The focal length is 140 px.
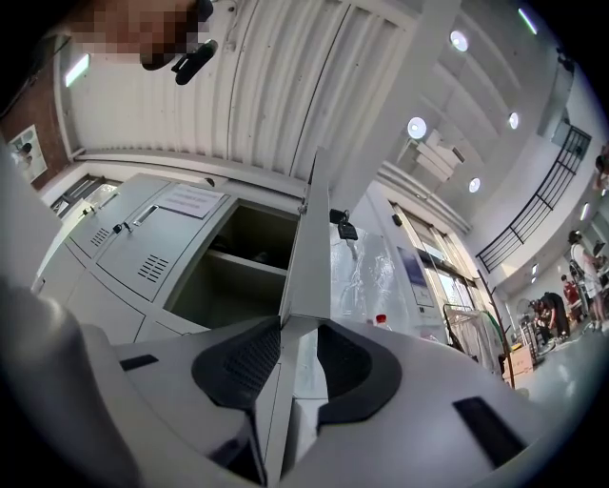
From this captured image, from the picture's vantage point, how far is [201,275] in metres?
0.365

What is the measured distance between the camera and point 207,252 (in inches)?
14.73

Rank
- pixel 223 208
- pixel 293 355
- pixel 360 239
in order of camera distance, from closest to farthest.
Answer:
pixel 293 355 < pixel 223 208 < pixel 360 239

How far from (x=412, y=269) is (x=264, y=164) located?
193.4cm

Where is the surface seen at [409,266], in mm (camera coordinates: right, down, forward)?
(1131, 233, 1328)

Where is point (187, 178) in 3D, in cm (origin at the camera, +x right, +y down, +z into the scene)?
(-123.8, -70.5, 122.3)

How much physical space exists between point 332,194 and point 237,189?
1.012 m

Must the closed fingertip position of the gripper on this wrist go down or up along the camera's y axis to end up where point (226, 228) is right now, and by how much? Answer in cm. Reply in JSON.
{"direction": "up", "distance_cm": 11.6}

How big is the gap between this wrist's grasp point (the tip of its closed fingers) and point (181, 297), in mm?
335

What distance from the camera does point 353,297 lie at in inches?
18.04

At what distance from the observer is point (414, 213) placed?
3.727 meters

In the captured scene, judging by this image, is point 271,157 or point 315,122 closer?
point 315,122

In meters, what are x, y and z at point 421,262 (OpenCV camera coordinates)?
(1.431, 0.220, 1.467)

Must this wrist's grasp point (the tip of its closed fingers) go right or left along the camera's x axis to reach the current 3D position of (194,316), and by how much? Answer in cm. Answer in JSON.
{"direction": "left", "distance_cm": 31.5}

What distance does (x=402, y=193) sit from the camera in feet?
11.500

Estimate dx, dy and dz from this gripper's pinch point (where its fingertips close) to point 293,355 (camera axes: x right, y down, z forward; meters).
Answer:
(-0.013, 0.165, 0.135)

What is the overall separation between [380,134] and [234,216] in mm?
1214

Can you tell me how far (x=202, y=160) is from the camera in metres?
1.244

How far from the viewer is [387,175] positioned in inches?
134.26

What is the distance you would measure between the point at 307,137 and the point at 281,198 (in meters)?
0.642

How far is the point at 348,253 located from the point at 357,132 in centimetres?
120.9

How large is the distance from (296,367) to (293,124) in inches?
62.61

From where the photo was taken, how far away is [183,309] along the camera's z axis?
11.01 inches

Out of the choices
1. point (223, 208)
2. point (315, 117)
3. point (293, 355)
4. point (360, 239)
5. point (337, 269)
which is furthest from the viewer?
point (315, 117)

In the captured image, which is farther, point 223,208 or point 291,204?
point 291,204

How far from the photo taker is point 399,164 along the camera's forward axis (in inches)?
132.02

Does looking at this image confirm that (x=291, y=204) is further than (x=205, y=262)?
Yes
